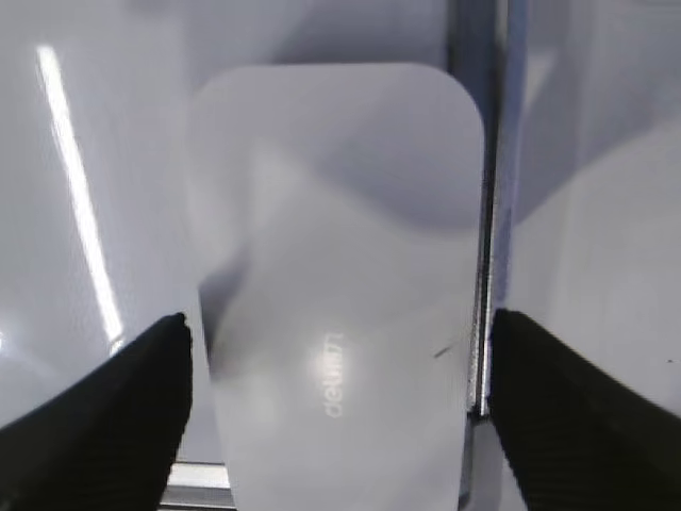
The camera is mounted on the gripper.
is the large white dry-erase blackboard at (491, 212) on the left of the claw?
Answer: no
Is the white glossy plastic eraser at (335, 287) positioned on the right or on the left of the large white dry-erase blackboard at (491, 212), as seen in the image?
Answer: left
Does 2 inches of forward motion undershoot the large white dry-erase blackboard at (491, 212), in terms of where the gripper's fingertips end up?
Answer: no
